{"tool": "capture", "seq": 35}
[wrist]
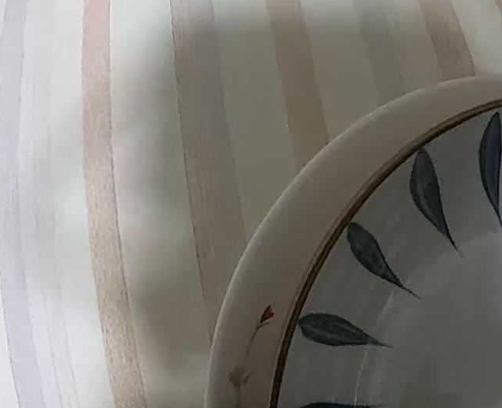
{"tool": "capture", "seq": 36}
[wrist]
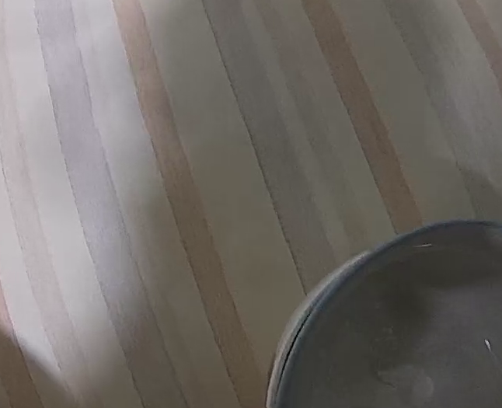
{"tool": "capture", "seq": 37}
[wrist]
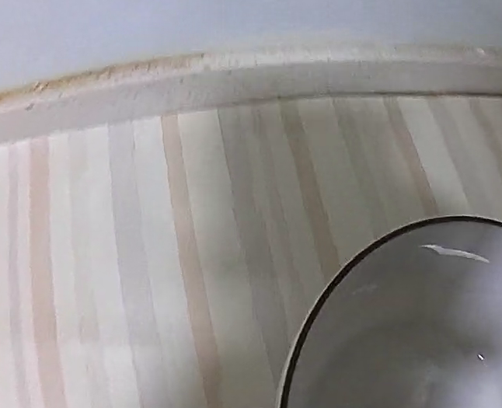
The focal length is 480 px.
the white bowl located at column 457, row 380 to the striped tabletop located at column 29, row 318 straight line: 23.6 cm.
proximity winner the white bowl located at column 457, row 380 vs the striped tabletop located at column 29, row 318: The white bowl.
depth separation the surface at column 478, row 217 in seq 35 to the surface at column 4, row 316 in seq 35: 3.6 cm.
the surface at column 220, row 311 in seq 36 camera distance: 18.3 cm.
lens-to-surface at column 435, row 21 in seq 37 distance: 29.9 cm.
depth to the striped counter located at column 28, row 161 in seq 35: 17.0 cm.
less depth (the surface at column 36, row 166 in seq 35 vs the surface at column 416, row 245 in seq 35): The surface at column 416, row 245 in seq 35.
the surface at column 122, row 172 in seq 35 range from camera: 16.5 cm.
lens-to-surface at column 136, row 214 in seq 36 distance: 18.9 cm.
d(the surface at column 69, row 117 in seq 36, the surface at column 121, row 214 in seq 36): 5.1 cm.
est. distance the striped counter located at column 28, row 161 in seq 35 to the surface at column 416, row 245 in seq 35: 14.2 cm.
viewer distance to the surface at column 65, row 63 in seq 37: 28.0 cm.
